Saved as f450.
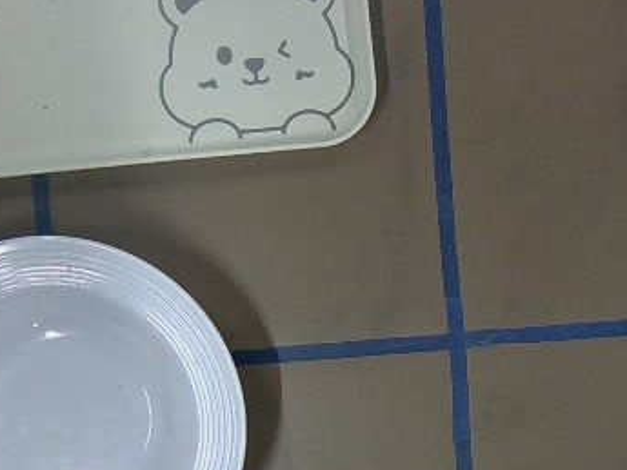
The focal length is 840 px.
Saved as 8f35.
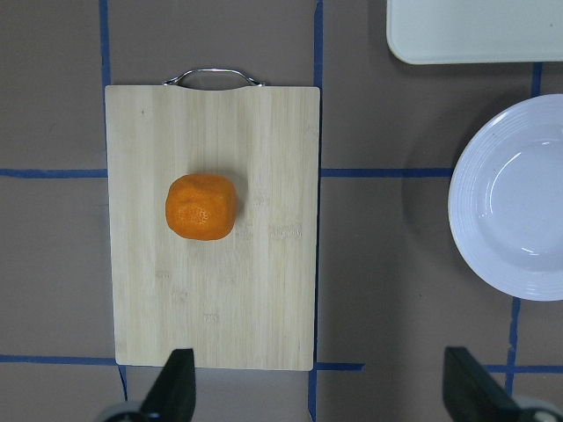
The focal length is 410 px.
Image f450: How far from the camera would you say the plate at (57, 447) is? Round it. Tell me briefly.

I'd say 0.53m.

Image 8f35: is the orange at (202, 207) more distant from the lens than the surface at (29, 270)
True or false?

false

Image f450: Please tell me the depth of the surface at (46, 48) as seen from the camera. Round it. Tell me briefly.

I'd say 0.54m.

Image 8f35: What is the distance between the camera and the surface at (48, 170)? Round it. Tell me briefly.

Estimated at 0.48m.

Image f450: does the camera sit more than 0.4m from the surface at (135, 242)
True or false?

true

